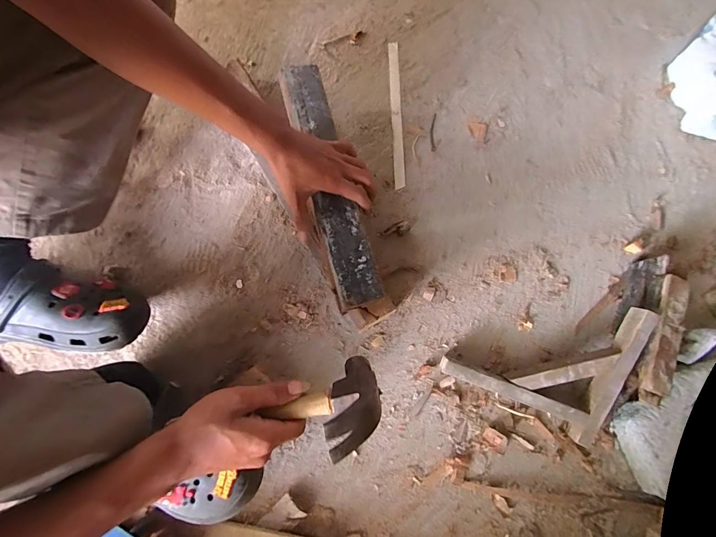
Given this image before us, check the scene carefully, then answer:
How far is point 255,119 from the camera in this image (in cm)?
38.8

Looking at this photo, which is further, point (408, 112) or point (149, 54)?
point (408, 112)

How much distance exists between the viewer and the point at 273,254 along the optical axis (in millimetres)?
534

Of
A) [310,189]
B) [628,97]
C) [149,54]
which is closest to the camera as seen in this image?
[149,54]

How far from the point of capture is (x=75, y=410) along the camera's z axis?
0.905 ft

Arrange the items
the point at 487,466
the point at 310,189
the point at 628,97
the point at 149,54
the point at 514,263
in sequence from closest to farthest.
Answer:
the point at 149,54, the point at 310,189, the point at 487,466, the point at 514,263, the point at 628,97

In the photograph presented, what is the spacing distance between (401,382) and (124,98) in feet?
1.655

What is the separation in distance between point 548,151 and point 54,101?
2.207 feet

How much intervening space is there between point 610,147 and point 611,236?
0.159m

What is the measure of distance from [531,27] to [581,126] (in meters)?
0.216

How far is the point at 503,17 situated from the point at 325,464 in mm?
815

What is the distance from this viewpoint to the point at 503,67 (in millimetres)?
619

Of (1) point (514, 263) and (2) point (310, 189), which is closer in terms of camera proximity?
(2) point (310, 189)

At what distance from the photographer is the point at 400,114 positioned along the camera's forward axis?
0.589m

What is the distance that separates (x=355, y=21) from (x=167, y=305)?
59.0 cm

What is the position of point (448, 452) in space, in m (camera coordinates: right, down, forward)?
(0.127, 0.257, 0.483)

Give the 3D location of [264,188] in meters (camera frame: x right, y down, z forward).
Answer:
(-0.150, -0.129, 0.554)

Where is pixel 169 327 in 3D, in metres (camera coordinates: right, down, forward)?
(-0.278, 0.088, 0.509)

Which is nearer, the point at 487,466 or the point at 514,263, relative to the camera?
the point at 487,466

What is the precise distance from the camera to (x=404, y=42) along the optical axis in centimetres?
62.1

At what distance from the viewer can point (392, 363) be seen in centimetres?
50.8

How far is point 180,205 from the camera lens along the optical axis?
0.548 meters

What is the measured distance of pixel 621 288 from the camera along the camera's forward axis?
0.534 m
